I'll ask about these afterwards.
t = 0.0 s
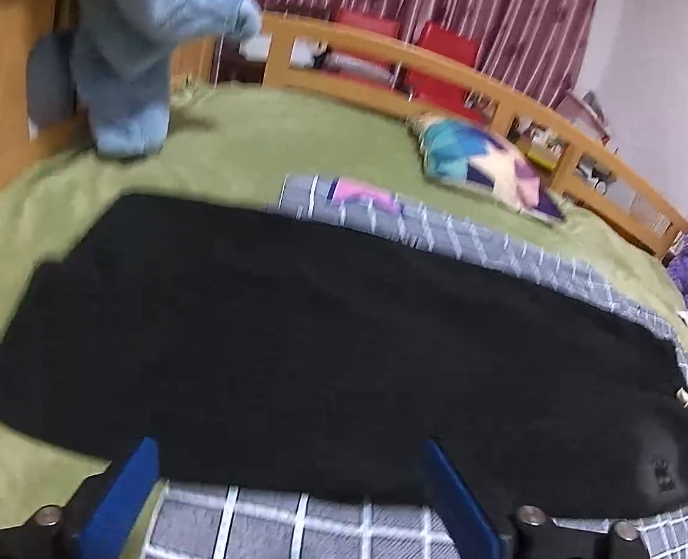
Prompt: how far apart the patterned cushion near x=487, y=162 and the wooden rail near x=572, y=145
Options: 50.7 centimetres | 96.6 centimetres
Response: 50.7 centimetres

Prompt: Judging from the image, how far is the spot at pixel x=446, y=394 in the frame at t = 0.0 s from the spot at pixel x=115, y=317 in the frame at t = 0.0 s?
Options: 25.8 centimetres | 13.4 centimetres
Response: 25.8 centimetres

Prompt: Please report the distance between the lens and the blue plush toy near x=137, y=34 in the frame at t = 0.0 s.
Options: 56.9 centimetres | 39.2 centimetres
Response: 39.2 centimetres

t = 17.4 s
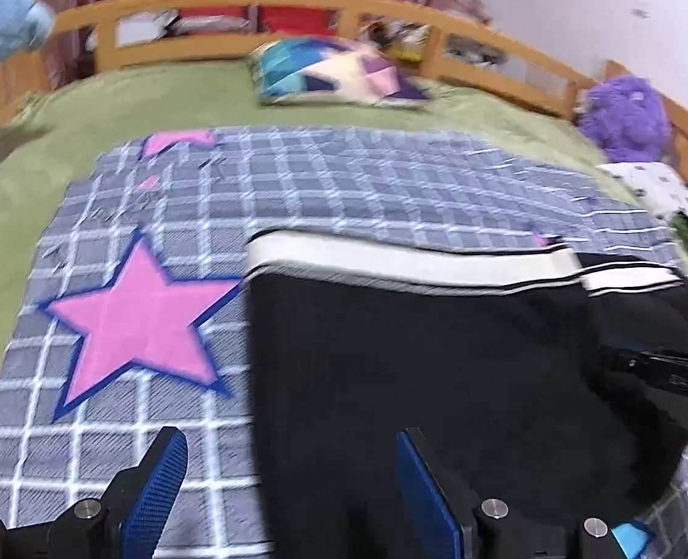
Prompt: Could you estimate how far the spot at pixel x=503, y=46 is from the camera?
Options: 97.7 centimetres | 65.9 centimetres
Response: 97.7 centimetres

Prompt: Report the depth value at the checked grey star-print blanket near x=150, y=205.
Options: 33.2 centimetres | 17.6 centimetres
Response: 33.2 centimetres

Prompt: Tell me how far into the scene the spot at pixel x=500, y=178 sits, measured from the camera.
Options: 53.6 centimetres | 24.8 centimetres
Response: 53.6 centimetres

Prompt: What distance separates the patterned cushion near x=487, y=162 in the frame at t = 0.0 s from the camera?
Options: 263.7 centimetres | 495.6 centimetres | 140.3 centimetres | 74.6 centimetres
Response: 74.6 centimetres

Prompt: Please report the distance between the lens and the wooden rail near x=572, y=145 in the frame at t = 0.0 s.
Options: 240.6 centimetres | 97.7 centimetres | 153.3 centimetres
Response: 97.7 centimetres

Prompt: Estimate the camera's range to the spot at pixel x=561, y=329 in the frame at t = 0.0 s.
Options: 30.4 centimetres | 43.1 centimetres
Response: 43.1 centimetres

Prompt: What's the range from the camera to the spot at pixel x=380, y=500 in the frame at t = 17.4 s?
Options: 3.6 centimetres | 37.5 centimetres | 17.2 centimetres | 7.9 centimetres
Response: 17.2 centimetres

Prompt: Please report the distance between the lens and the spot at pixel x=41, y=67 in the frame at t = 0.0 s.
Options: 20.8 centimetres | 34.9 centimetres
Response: 34.9 centimetres

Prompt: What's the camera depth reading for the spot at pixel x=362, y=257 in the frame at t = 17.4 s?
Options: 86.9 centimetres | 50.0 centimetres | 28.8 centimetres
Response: 28.8 centimetres

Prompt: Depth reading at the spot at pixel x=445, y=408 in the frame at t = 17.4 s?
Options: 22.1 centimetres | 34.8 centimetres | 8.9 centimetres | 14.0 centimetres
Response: 22.1 centimetres

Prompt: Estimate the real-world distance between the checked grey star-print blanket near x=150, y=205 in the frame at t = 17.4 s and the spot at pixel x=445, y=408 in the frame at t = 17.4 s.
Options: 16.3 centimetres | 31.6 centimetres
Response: 31.6 centimetres

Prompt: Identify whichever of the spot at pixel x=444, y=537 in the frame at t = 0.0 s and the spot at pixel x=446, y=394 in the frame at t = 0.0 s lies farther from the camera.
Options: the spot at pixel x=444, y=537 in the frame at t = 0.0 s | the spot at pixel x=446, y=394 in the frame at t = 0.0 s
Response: the spot at pixel x=446, y=394 in the frame at t = 0.0 s

